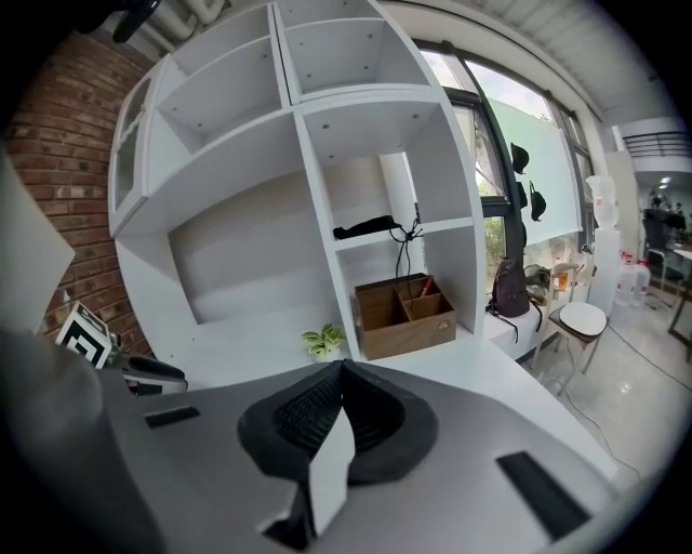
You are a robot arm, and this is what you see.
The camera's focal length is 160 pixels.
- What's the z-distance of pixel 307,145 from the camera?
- 21.1cm
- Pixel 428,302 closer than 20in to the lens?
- yes
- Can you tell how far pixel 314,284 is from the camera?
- 61.2cm
